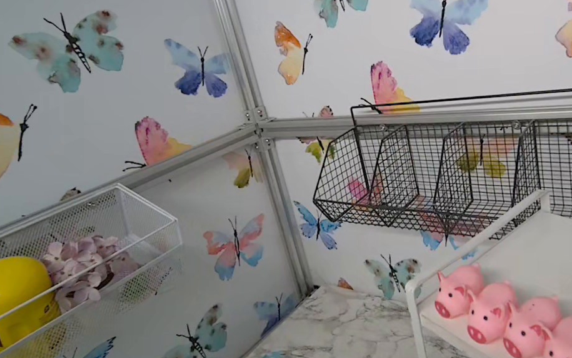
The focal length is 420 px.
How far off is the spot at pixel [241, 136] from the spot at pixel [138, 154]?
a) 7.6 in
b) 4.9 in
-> a) 7.6 in
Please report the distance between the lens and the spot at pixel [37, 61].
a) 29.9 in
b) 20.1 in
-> a) 29.9 in
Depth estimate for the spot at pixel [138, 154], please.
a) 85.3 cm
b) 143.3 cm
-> a) 85.3 cm
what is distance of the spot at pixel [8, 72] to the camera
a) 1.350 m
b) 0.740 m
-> b) 0.740 m
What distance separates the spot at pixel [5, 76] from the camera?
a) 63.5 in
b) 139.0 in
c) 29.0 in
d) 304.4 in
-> c) 29.0 in
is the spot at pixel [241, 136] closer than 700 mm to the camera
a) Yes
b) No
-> b) No
